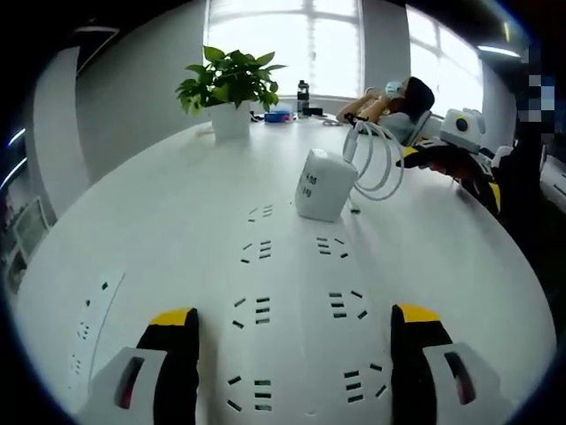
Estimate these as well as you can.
### Judging from the image, how far is the spot at (147, 241) from the power strip near (297, 292)? Report lengths in centimeters.
The real-world distance between the spot at (147, 241) and the power strip near (297, 292) is approximately 18.8 cm.

